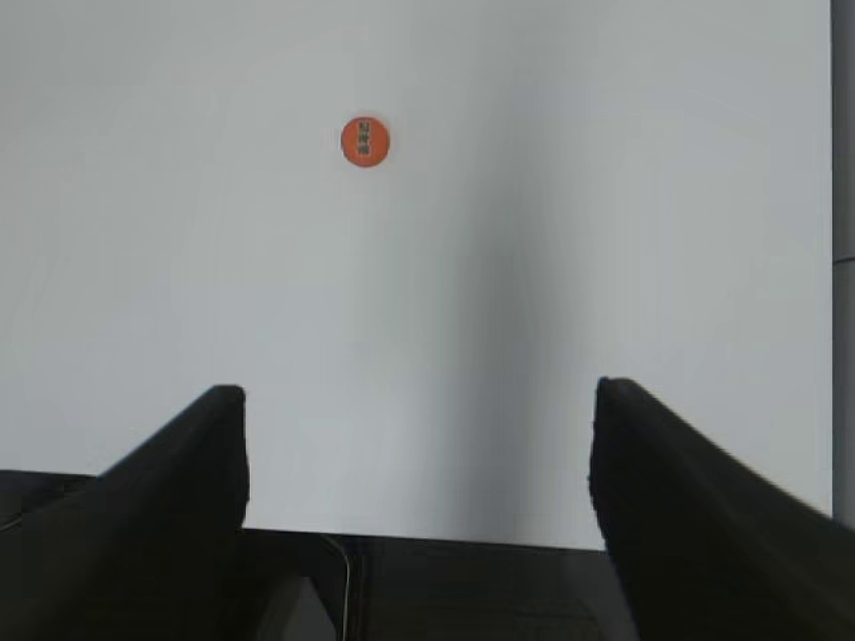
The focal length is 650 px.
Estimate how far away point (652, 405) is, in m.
0.106
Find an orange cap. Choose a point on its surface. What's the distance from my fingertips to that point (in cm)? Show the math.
Where the fingertips would meet: at (424, 433), depth ≈ 12.1 cm
Orange cap: at (366, 134), depth ≈ 41.5 cm
Forward = object depth − fingertip depth = 41.5 − 12.1 = 29.4 cm
Right of the fingertips ≈ -3.9 cm
Down from the fingertips ≈ -12.8 cm
Total distance = √(forward² + right² + down²) = √(29.4² + (-3.9)² + (-12.8)²) = 32.3 cm
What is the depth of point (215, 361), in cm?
40.2
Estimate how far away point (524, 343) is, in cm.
40.9
